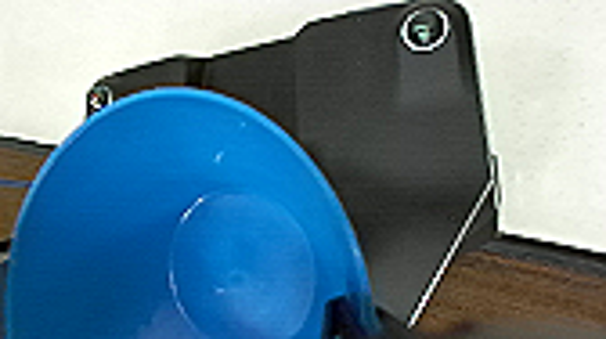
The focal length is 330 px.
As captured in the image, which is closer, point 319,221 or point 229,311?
point 319,221

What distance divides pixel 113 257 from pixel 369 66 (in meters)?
0.365

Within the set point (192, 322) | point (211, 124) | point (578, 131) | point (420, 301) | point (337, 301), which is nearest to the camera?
point (337, 301)

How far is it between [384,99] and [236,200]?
0.956 feet

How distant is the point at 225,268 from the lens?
0.590 ft

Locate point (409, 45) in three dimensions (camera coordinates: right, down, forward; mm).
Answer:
(134, -156, 408)

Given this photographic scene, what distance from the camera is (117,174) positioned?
6.33 inches

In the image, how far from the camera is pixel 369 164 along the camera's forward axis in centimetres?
40.8

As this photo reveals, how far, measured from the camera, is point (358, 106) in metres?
0.424

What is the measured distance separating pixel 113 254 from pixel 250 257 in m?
0.072

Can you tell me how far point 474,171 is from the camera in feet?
1.222

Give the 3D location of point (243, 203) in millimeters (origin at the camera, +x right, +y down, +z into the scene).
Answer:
(-33, 19, 182)

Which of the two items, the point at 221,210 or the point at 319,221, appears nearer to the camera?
the point at 319,221

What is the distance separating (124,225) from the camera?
0.173 metres

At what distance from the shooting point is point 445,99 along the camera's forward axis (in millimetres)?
395

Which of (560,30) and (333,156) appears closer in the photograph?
(333,156)

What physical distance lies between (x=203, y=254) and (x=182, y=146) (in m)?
0.064

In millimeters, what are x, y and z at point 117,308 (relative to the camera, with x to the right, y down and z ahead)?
(-96, 73, 170)

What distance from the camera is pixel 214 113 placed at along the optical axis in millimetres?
136

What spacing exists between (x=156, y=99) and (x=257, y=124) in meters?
0.045

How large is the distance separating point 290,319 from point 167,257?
80 mm

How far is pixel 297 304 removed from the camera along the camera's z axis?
0.550 feet

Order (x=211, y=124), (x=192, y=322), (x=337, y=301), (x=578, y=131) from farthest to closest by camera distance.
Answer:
1. (x=578, y=131)
2. (x=192, y=322)
3. (x=211, y=124)
4. (x=337, y=301)
